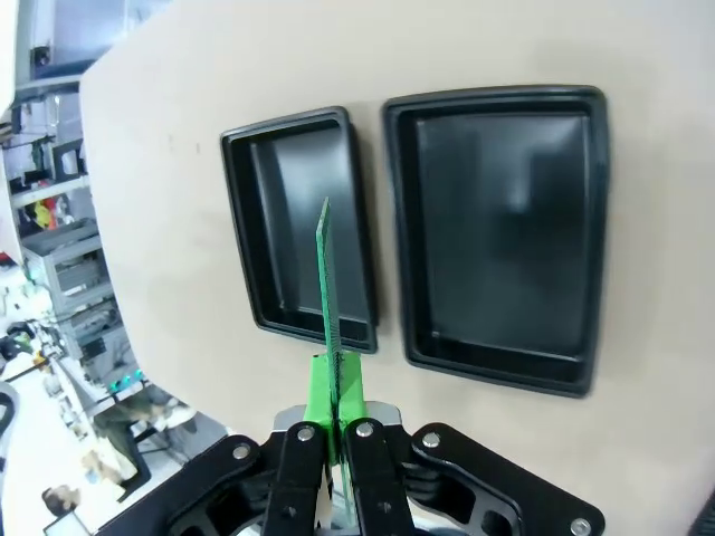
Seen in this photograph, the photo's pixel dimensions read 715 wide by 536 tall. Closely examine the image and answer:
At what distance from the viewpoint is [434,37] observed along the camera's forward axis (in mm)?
234

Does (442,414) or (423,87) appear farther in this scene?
(442,414)

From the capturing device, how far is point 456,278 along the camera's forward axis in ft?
0.93

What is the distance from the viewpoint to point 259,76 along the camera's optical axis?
32.3 cm

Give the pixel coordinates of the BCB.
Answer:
[326, 290]

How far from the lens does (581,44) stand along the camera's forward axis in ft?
0.61

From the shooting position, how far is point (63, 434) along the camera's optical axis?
5.519 feet

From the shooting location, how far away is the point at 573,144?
0.21m

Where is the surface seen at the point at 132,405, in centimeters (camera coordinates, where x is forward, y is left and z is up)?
(236.7, 154.3, -86.6)

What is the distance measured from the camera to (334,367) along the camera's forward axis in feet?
0.43

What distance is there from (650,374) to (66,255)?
234.2cm

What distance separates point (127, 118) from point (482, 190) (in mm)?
481

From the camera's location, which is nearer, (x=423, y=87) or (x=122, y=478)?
(x=423, y=87)

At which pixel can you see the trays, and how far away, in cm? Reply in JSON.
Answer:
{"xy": [298, 223], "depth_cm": 35.1}

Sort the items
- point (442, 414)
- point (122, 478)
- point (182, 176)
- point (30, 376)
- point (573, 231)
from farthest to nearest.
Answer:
point (122, 478) > point (30, 376) > point (182, 176) > point (442, 414) > point (573, 231)

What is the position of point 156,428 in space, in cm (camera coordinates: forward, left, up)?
(252.7, 145.3, -107.5)

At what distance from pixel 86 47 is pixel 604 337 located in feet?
10.30

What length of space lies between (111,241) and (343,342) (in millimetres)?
511

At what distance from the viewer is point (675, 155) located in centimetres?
17.7
